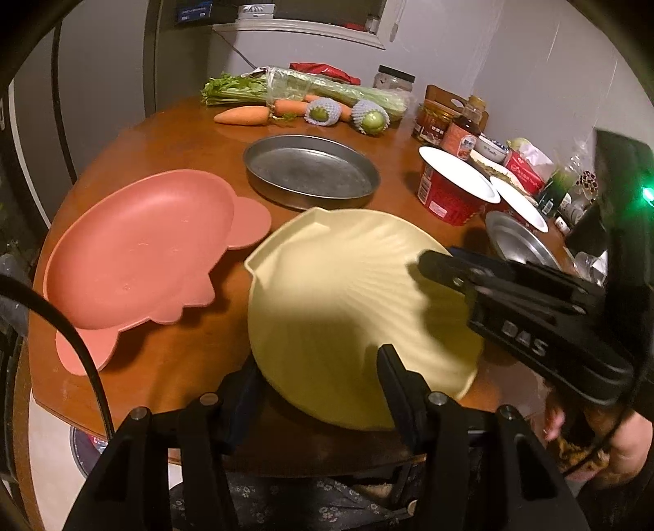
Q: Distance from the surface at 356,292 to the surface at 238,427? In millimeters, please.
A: Approximately 112 millimeters.
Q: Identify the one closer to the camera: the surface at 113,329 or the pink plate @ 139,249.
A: The surface at 113,329 is the nearer one.
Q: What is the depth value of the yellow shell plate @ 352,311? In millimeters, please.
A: Around 152 millimeters.
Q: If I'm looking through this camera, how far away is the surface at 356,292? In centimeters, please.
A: Roughly 16.1 centimeters from the viewpoint.
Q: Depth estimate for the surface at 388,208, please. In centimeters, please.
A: It's about 24.0 centimeters away.
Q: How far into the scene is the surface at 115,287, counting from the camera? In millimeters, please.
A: Maybe 119 millimeters.
